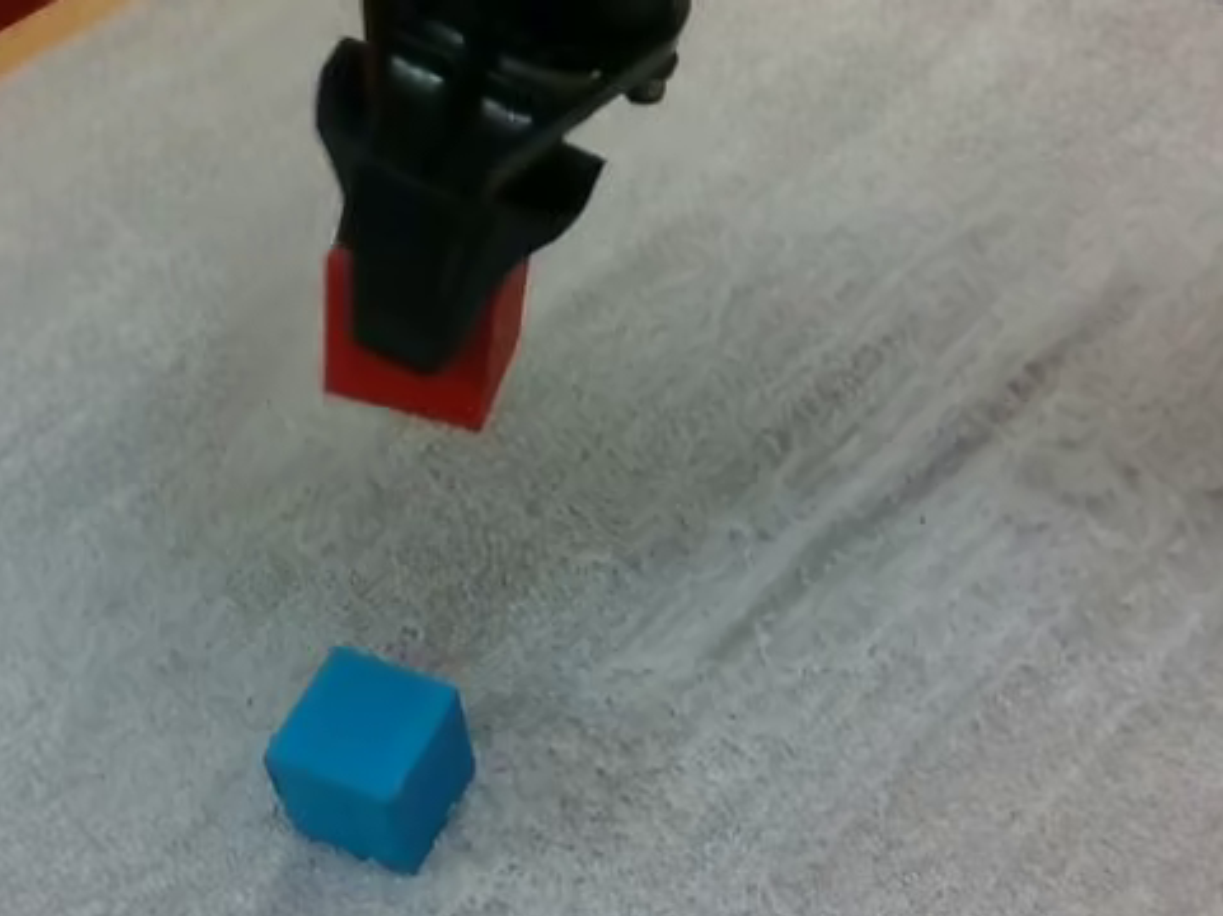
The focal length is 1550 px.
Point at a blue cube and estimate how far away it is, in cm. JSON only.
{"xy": [369, 754], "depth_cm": 40.8}
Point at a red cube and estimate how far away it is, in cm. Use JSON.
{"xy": [438, 393], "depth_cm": 35.6}
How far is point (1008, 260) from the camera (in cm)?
57.2
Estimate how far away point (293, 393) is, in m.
0.555
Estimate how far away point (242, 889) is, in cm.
43.3
